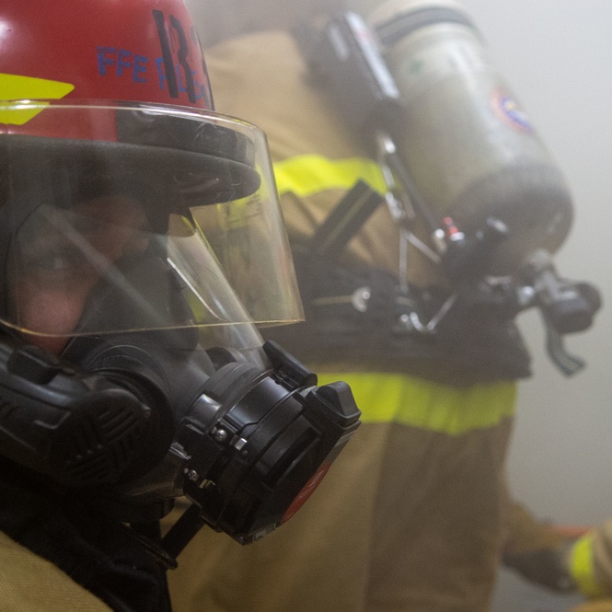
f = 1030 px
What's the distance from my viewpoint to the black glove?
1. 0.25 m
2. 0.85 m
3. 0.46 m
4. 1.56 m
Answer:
4
